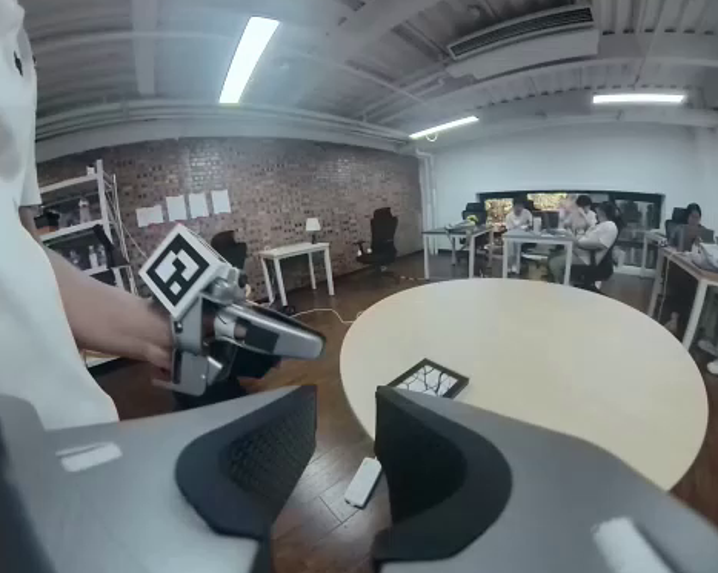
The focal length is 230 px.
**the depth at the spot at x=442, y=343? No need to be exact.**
524 mm

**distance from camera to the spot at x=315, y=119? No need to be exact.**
2390 mm

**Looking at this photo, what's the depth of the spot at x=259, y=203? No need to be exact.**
2463 mm

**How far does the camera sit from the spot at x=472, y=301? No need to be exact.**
722 mm

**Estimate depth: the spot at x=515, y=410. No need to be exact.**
308 mm

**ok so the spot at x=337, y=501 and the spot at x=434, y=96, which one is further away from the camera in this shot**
The spot at x=434, y=96

